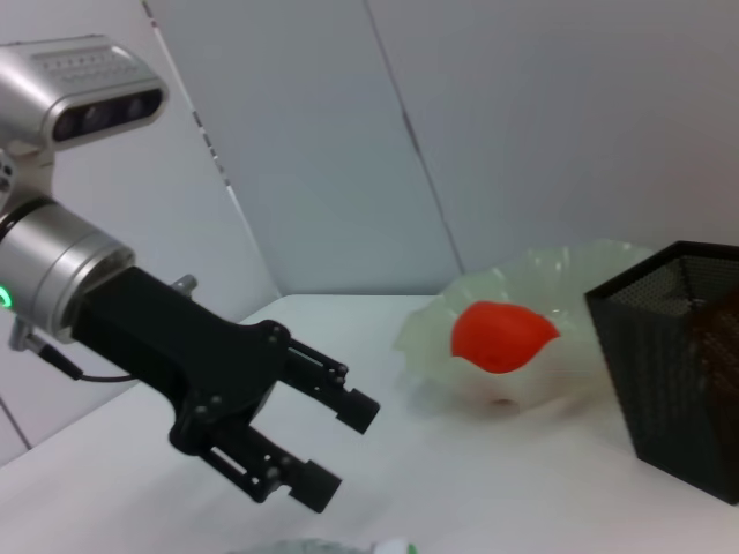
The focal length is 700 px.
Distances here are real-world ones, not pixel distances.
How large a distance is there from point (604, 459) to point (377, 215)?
0.484 meters

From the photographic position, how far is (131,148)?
96.6cm

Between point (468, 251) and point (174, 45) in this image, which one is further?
point (174, 45)

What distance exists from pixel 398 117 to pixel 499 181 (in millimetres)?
134

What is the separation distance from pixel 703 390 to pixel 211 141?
84.1cm

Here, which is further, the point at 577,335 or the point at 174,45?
the point at 174,45

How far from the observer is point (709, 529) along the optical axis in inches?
13.66

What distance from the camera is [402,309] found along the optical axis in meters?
0.816

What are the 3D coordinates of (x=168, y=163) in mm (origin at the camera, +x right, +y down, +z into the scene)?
(-298, -164, 1000)

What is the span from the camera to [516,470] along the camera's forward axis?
1.477ft

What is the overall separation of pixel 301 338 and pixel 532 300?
0.327 m

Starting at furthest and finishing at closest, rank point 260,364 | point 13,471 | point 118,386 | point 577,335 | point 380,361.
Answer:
point 118,386 → point 13,471 → point 380,361 → point 577,335 → point 260,364

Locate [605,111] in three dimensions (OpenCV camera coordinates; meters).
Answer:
(0.187, -0.137, 0.577)

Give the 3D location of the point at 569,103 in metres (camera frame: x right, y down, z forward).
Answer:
(0.163, -0.149, 0.597)

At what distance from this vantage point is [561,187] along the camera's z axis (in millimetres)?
644

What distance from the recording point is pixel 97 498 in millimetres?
661

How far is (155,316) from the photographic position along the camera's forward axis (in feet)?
1.186

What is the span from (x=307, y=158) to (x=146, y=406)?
36.5 centimetres

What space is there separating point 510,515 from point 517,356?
128 millimetres

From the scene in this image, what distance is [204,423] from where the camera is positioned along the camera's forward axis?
0.342 m

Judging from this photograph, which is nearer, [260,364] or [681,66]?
[260,364]

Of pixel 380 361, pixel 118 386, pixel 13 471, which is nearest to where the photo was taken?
pixel 380 361

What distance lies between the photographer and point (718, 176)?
54.0cm
